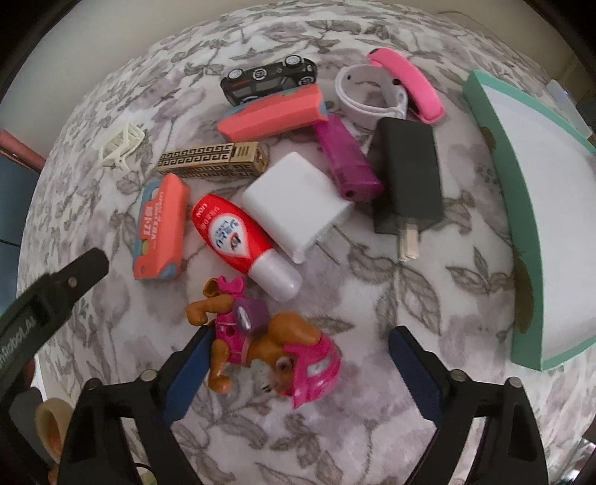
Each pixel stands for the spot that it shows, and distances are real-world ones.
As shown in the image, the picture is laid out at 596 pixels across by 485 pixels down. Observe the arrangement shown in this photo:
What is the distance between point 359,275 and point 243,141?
0.109 metres

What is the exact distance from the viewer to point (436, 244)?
11.7 centimetres

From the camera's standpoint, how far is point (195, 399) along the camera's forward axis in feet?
0.400

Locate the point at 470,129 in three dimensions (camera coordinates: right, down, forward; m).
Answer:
(0.135, -0.107, 0.123)

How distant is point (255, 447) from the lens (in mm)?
112

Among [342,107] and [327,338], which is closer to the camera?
[327,338]

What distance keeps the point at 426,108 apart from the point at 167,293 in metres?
0.211

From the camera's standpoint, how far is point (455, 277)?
0.113 meters

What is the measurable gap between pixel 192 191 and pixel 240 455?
0.189 metres

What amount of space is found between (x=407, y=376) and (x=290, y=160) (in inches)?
4.66

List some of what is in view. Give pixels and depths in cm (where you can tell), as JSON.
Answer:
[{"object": "white charger", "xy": [298, 213], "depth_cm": 10.5}, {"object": "black charger", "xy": [408, 183], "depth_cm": 8.6}, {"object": "black toy car", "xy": [268, 78], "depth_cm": 12.3}, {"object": "coral box", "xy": [160, 228], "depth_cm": 12.1}, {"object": "white band", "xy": [369, 93]}, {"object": "purple lighter", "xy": [346, 157], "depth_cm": 10.6}]

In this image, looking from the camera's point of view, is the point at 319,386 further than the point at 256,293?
No

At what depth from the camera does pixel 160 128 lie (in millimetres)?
167

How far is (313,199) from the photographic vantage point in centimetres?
10.5

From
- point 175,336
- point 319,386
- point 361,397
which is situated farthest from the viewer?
point 175,336

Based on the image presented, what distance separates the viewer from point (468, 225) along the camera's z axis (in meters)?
0.115

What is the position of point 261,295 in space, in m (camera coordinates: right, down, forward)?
(-0.023, 0.018, 0.127)

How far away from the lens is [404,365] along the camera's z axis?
0.089 meters
